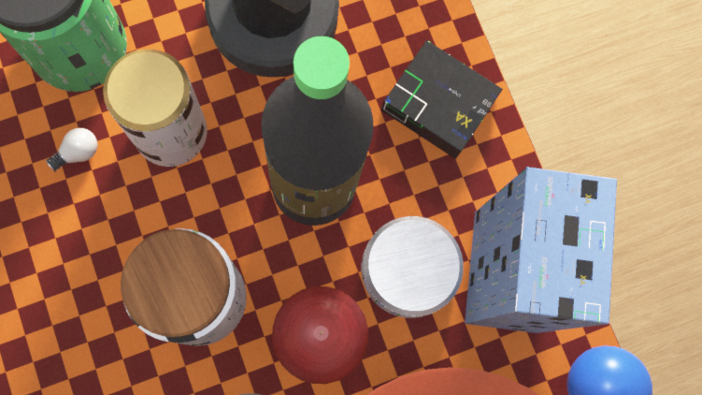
Q1. Compare the depth of point 191,296 and the can located at 412,267. Which is farther?
A1. the can located at 412,267

Q2. is the camera less than 2500mm away from point 652,189
A2. yes

Q3. Are the camera and the box located at 440,99 separated by more than 900mm?
A3. no

Q4. What's the depth of point 277,338 in this frame?
A4. 645mm

